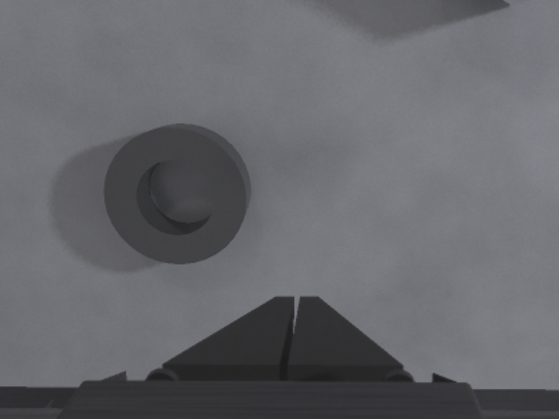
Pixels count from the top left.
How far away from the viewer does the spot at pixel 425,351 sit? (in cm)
25.4 cm
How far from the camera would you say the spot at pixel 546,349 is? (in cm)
25.1 cm
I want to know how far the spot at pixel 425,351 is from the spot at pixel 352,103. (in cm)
12.8 cm
